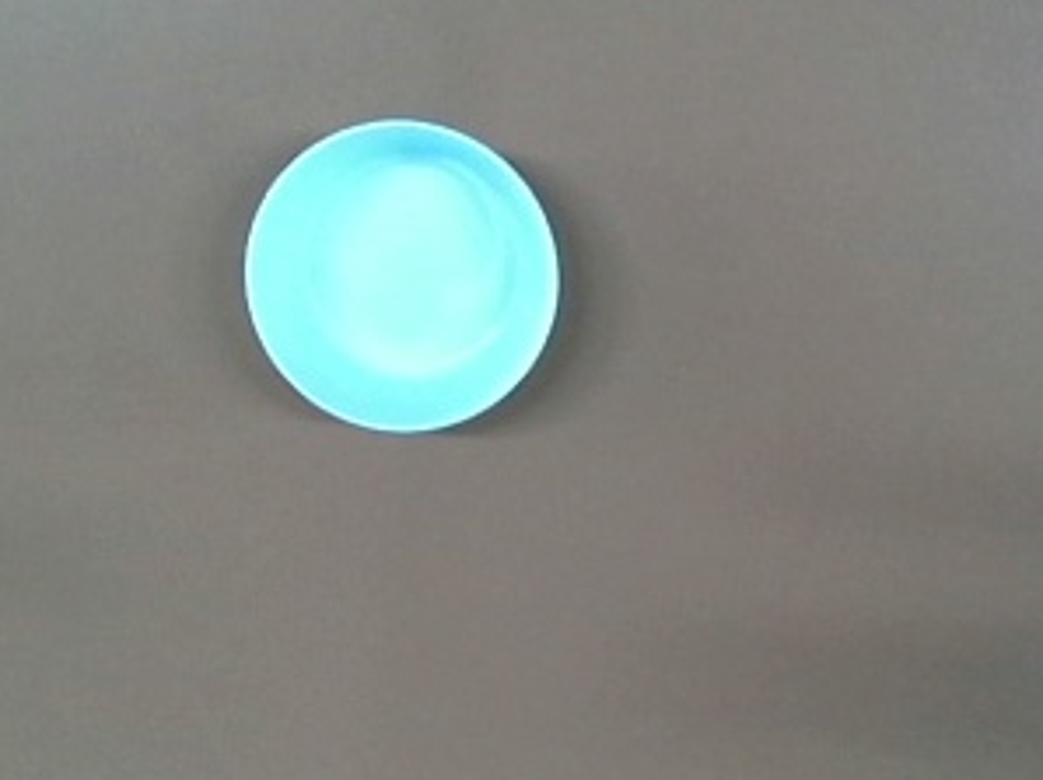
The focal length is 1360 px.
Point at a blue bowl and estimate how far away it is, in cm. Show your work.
Position in the image: (400, 274)
Edge pixels: (246, 276), (558, 276)
Span in the image = 558 − 246 = 312 px
Actual span ≈ 12.2 cm
Distance from the camera = focal length × actual span ÷ span in the image = 1360 × 12.2 ÷ 312 = 53.2 cm
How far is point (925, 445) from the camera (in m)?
0.572
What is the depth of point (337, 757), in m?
0.604
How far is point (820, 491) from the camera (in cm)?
57.6
